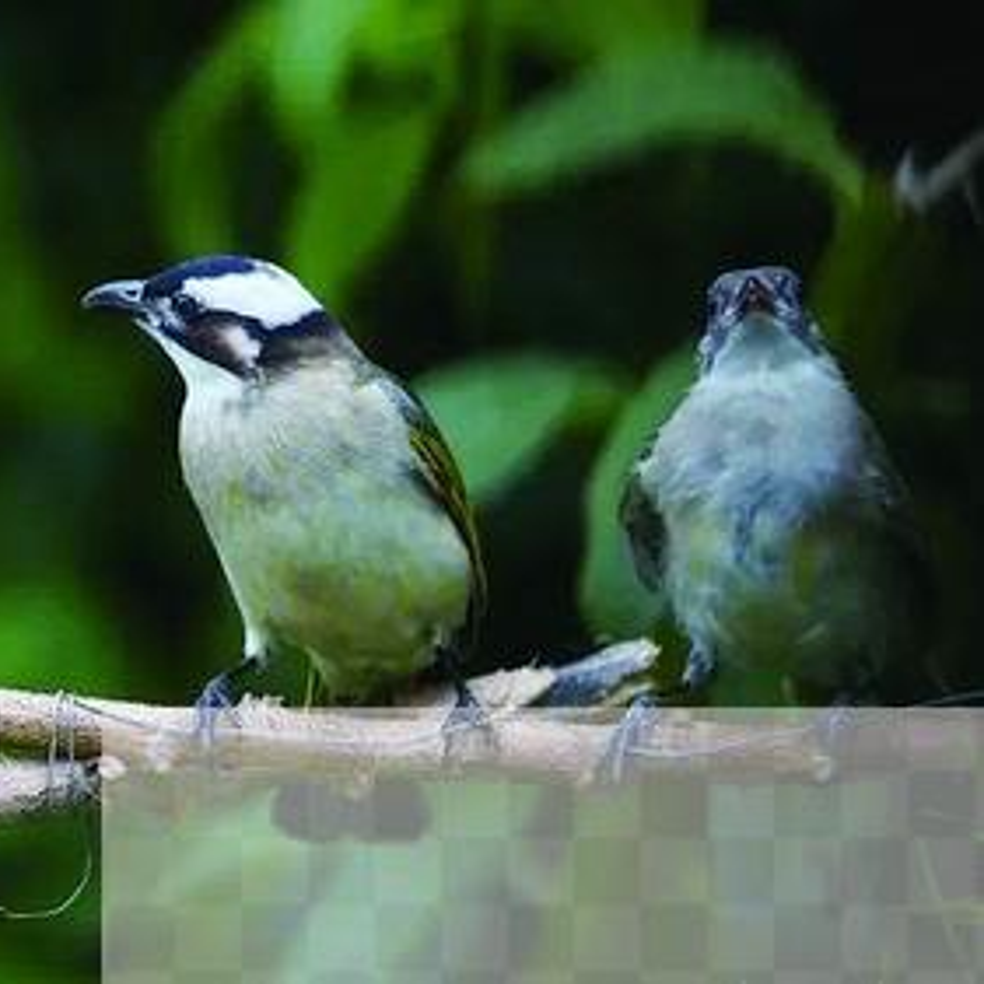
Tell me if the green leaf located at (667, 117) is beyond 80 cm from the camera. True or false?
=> true
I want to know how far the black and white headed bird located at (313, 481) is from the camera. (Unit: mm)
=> Around 1146 mm.
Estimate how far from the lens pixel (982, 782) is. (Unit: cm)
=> 112.4 cm or so.
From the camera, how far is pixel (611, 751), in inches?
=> Roughly 43.9 in from the viewpoint.
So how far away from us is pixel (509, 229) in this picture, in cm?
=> 154.7 cm from the camera.
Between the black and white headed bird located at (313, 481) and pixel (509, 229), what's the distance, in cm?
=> Around 41.8 cm.
